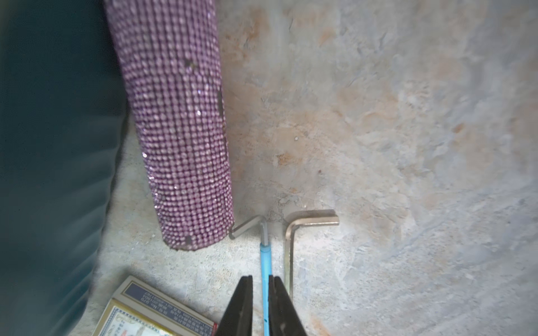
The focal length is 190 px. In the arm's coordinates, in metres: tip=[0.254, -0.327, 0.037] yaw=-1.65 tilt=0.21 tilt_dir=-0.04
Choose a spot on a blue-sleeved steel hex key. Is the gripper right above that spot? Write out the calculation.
Blue-sleeved steel hex key: pixel (266, 262)
Spot straight below the gripper: (264, 249)
Error right in the picture ≈ 0.002 m
Error up in the picture ≈ -0.008 m
Picture right, in the arm's axes = (cos(yaw), sin(yaw)) = (cos(-1.65), sin(-1.65)) = (-0.079, -0.997)
Picture up, in the arm's axes = (-sin(yaw), cos(yaw)) = (0.997, -0.079)
Move = error right × picture right + error up × picture up = 0.002 × (-0.079, -0.997) + (-0.008) × (0.997, -0.079) = (-0.008, -0.001) m
Target = tip + move = (0.254, -0.327) + (-0.008, -0.001) = (0.246, -0.328) m
Distance to move = √((-0.008)² + (-0.001)²) = 0.008 m
Lined up (within 0.02 m)? 0.008 < 0.02, so yes
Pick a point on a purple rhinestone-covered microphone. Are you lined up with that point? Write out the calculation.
Purple rhinestone-covered microphone: pixel (180, 131)
Spot straight below the gripper: (264, 249)
Error right in the picture ≈ -0.031 m
Error up in the picture ≈ 0.070 m
Picture right, in the arm's axes = (cos(yaw), sin(yaw)) = (cos(-1.65), sin(-1.65)) = (-0.079, -0.997)
Picture up, in the arm's axes = (-sin(yaw), cos(yaw)) = (0.997, -0.079)
Move = error right × picture right + error up × picture up = -0.031 × (-0.079, -0.997) + 0.070 × (0.997, -0.079) = (0.072, 0.025) m
Target = tip + move = (0.254, -0.327) + (0.072, 0.025) = (0.326, -0.302) m
Distance to move = √(0.072² + 0.025²) = 0.076 m
Lined up (within 0.02 m)? 0.076 ≥ 0.02, so no
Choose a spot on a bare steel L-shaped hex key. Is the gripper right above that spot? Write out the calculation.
Bare steel L-shaped hex key: pixel (288, 253)
Spot straight below the gripper: (264, 249)
Error right in the picture ≈ 0.015 m
Error up in the picture ≈ -0.004 m
Picture right, in the arm's axes = (cos(yaw), sin(yaw)) = (cos(-1.65), sin(-1.65)) = (-0.079, -0.997)
Picture up, in the arm's axes = (-sin(yaw), cos(yaw)) = (0.997, -0.079)
Move = error right × picture right + error up × picture up = 0.015 × (-0.079, -0.997) + (-0.004) × (0.997, -0.079) = (-0.005, -0.015) m
Target = tip + move = (0.254, -0.327) + (-0.005, -0.015) = (0.249, -0.342) m
Distance to move = √((-0.005)² + (-0.015)²) = 0.016 m
Lined up (within 0.02 m)? 0.016 < 0.02, so yes
